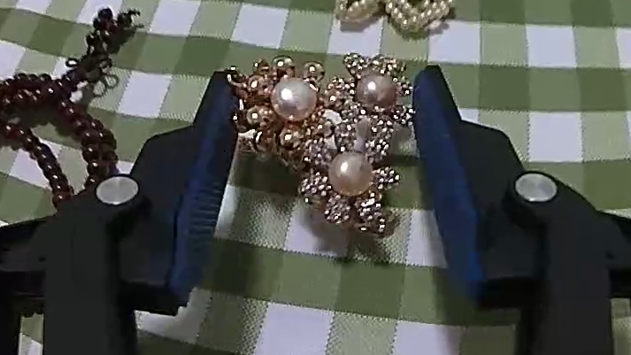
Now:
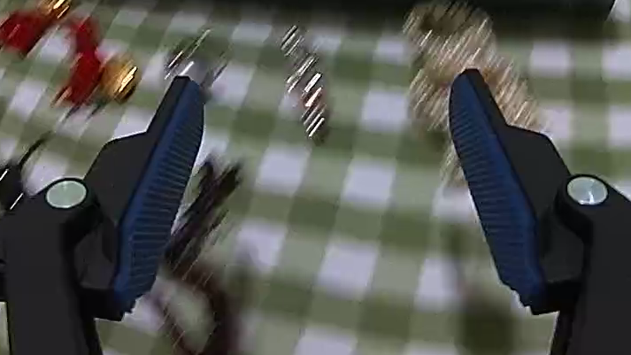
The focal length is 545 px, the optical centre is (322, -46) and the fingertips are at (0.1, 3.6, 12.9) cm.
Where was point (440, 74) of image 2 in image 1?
out of view
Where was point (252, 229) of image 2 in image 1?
[141, 76]
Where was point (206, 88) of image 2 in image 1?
out of view
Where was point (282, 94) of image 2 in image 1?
out of view
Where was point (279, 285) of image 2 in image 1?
[166, 125]
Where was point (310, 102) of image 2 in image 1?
out of view
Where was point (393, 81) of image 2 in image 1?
out of view
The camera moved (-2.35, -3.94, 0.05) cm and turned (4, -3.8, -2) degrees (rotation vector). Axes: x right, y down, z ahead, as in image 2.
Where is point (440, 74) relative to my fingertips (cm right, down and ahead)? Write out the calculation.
In image 1: out of view, so can't triangulate
Depth by eye ≈ 17.3 cm
Right of the camera ≈ 3.9 cm
Down from the camera ≈ 4.0 cm
From the fingertips = (right, down, depth) - fingertips = (3.9, 4.0, 17.3) - (0.1, 3.6, 12.9) = (3.8, 0.4, 4.4) cm
Between the fingers? no
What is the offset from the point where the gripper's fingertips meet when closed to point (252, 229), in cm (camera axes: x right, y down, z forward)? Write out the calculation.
In image 1: (141, 76)
Lens distortion: too large to triangulate
Depth by eye ≈ 15.2 cm
Right of the camera ≈ -2.2 cm
Down from the camera ≈ 8.5 cm
From the fingertips = (right, down, depth) - fingertips = (-2.2, 8.5, 15.2) - (0.1, 3.6, 12.9) = (-2.3, 4.9, 2.3) cm
Between the fingers? no
